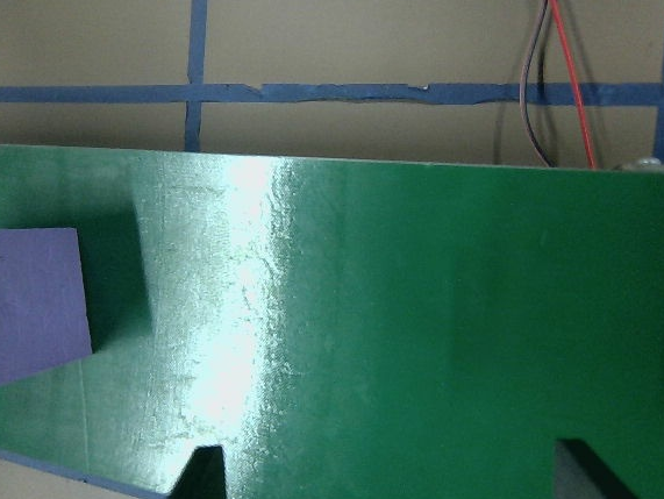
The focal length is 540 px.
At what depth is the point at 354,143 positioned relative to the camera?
0.28 metres

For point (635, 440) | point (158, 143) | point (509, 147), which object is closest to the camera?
point (635, 440)

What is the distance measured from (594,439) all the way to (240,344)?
0.14 meters

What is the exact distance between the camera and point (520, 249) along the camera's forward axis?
0.604 ft

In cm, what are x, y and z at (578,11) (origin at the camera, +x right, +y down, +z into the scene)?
(11.0, -10.7, 23.9)

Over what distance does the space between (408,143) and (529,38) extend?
0.236ft

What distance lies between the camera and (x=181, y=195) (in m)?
0.23

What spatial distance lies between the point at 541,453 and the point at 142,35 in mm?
295

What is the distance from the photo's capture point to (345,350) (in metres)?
0.21

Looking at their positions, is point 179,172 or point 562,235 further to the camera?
point 179,172

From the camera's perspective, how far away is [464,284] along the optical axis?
0.19m

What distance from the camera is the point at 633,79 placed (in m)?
0.23

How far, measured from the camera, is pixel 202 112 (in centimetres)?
30.3

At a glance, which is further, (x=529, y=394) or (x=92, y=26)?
(x=92, y=26)

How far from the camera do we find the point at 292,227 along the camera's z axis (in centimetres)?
21.2

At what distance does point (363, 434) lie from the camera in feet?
0.68

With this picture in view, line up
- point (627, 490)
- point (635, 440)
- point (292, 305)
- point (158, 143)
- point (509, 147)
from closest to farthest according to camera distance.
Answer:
point (627, 490) < point (635, 440) < point (292, 305) < point (509, 147) < point (158, 143)

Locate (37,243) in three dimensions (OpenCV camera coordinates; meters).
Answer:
(-0.123, -0.002, 0.229)

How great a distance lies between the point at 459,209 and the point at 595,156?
9.3 centimetres

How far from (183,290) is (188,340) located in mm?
21

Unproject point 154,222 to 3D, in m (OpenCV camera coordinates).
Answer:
(-0.076, -0.011, 0.232)

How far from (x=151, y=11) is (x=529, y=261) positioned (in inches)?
10.01

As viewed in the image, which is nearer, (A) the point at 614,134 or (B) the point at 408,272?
(B) the point at 408,272
